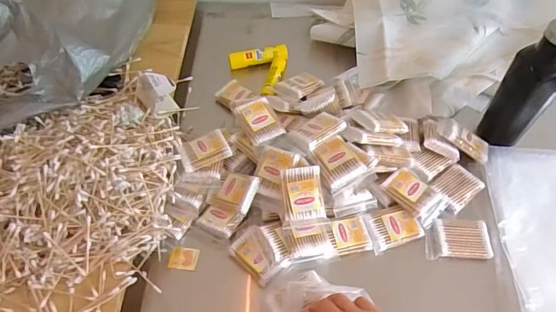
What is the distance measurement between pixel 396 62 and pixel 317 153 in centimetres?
24.6

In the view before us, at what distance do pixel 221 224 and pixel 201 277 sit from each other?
3.24 inches

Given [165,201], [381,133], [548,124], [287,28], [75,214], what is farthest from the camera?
[287,28]

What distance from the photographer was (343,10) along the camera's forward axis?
32.55 inches

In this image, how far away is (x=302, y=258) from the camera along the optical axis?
55.3cm

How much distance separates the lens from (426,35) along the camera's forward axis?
73.5cm

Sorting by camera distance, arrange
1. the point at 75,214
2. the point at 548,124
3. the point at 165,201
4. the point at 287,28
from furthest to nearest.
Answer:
the point at 287,28 → the point at 548,124 → the point at 165,201 → the point at 75,214

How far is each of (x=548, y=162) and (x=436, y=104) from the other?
18.7cm

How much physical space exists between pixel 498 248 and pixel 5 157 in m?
0.679

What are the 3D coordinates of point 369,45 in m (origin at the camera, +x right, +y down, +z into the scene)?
(0.161, -0.194, 0.731)

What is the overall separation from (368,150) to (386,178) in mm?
51

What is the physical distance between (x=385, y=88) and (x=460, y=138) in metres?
0.163

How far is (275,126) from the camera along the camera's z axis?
63.8 cm

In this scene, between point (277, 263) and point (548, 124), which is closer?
point (277, 263)

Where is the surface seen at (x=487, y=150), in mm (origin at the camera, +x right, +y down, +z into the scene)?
(326, -8, 650)

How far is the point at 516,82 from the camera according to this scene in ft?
1.997

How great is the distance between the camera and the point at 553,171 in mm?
631

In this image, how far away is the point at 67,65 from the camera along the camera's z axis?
23.94 inches

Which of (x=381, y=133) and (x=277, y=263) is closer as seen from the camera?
(x=277, y=263)

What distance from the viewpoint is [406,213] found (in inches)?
23.65

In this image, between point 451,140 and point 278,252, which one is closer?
point 278,252

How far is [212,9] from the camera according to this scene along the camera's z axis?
85.8 cm

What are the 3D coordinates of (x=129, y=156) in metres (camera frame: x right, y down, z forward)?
(-0.200, 0.000, 0.563)
